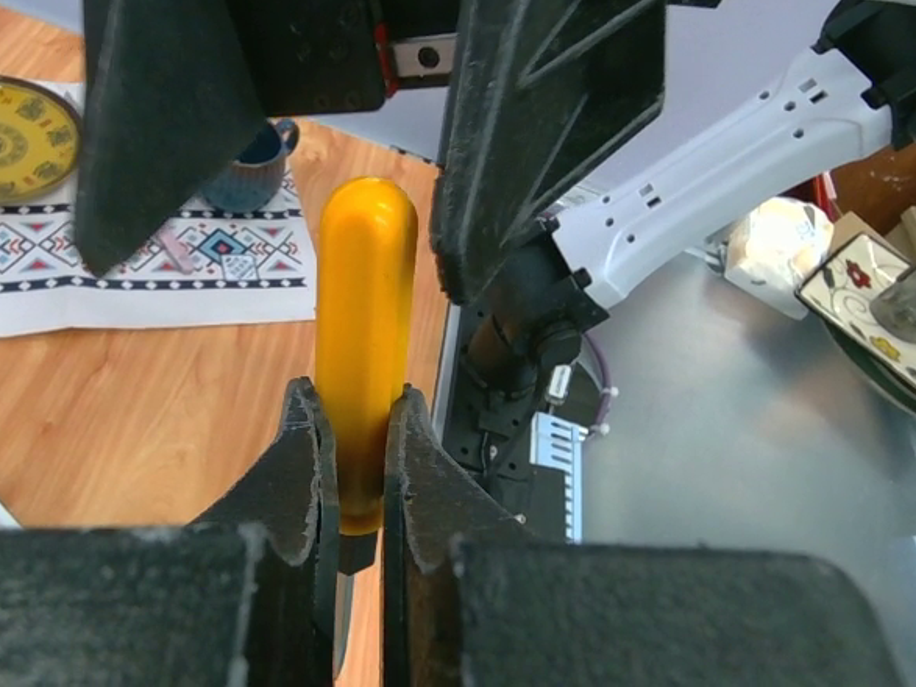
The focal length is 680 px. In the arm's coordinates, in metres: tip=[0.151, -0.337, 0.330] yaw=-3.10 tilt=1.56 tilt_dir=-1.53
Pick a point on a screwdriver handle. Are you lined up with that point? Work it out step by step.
Screwdriver handle: pixel (369, 219)
Going straight down, the gripper lands at: (362, 397)
Error right in the image ≈ -0.012 m
Error up in the image ≈ 0.000 m
Image right, in the arm's axes = (cos(yaw), sin(yaw)) = (cos(-3.10), sin(-3.10)) = (-0.999, -0.042)
Image up, in the arm's axes = (-sin(yaw), cos(yaw)) = (0.042, -0.999)
Move = error right × image right + error up × image up = -0.012 × (-0.999, -0.042) + 0.000 × (0.042, -0.999) = (0.012, 0.001) m
Goal = tip + move = (0.151, -0.337) + (0.012, 0.001) = (0.163, -0.336) m
Distance to move = √(0.012² + 0.001²) = 0.012 m
Lined up (within 0.02 m)? 0.012 < 0.02, so yes
